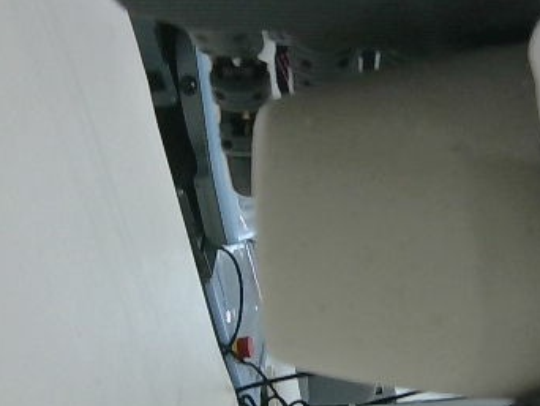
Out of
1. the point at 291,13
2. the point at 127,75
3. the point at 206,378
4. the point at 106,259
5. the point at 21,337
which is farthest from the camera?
the point at 206,378

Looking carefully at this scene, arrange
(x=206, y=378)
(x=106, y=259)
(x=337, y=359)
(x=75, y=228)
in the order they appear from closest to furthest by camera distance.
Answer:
(x=337, y=359)
(x=75, y=228)
(x=106, y=259)
(x=206, y=378)

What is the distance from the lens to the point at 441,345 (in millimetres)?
104

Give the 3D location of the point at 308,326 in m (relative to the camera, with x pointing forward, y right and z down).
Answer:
(0.113, 0.006, 0.019)

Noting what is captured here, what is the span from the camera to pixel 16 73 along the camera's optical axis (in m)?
0.36

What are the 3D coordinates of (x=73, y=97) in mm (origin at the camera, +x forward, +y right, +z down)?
(424, -110, -59)

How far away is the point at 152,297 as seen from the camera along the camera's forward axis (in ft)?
1.69

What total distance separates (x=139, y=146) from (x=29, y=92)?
0.15m

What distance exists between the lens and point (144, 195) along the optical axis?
520mm

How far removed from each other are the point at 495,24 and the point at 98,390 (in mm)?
365

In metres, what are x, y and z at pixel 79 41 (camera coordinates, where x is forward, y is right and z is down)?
(0.442, -0.111, -0.094)

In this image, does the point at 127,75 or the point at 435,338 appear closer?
the point at 435,338

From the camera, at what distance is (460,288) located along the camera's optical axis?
0.10m

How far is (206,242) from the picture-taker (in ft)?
2.35

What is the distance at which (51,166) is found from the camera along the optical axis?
0.39m

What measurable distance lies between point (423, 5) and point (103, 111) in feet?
1.30

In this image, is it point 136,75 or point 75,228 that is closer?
point 75,228

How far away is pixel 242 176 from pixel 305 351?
6.9 centimetres

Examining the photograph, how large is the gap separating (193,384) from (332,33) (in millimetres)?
519

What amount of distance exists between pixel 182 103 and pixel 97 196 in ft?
0.84

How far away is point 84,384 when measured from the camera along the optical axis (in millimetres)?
397

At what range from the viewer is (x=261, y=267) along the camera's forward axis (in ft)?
0.38
